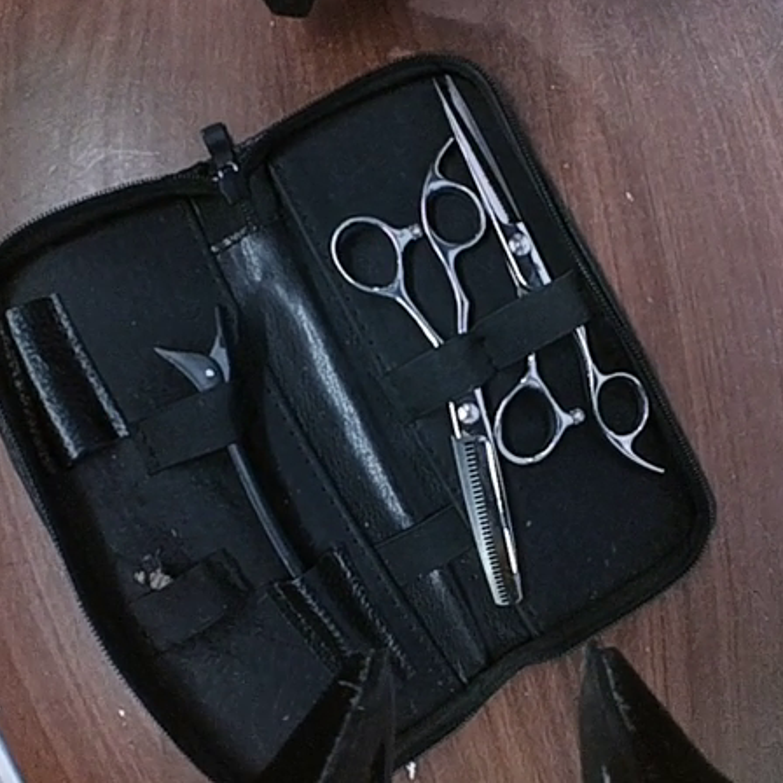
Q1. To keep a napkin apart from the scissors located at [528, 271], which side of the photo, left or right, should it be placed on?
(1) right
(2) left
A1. (2) left

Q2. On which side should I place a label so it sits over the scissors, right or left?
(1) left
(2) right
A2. (2) right

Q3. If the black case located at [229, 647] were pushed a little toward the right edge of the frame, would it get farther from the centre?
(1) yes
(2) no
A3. (2) no

